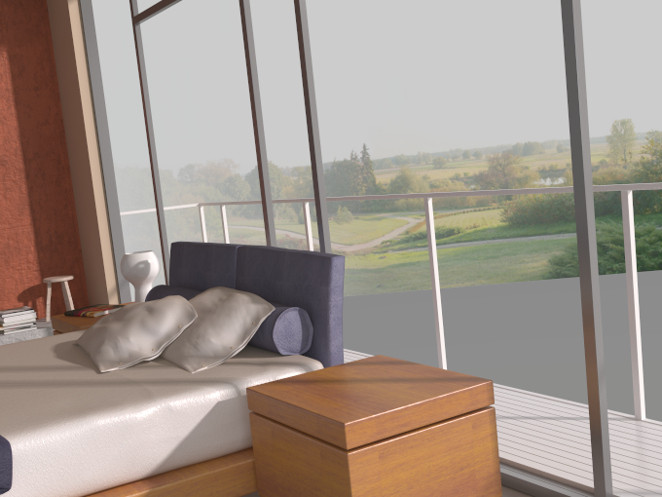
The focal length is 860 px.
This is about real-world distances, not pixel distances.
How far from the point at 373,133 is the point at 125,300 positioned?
1698 centimetres

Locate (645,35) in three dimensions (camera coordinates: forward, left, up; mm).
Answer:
(22156, -8108, 5473)

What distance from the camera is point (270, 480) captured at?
2884mm

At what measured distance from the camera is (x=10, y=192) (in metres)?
7.09

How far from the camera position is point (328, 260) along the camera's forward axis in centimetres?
335

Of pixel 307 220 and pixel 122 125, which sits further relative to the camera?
pixel 122 125

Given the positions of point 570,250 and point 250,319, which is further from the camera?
point 570,250

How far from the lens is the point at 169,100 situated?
24.0 m

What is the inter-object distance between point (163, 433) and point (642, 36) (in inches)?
864

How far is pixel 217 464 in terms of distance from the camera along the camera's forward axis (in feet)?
9.74

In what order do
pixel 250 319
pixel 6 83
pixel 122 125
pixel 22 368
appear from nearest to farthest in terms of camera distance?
pixel 250 319, pixel 22 368, pixel 6 83, pixel 122 125

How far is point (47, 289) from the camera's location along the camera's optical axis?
704 centimetres

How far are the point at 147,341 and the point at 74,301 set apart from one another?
4.08 m

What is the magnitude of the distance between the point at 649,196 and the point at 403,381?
21.5 meters

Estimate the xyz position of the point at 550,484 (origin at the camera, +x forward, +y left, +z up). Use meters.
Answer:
(3.10, -0.80, -0.86)

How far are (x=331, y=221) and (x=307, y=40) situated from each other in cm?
1961

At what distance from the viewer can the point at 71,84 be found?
22.8 ft

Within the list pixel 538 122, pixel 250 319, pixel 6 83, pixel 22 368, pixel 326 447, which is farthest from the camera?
pixel 538 122

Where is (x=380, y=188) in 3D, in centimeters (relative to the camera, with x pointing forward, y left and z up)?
(2348, -134, 162)

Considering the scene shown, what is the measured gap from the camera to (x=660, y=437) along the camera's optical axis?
11.2 feet

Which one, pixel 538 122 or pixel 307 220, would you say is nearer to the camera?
pixel 307 220

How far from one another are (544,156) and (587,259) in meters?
20.8

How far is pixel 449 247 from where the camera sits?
76.8 feet
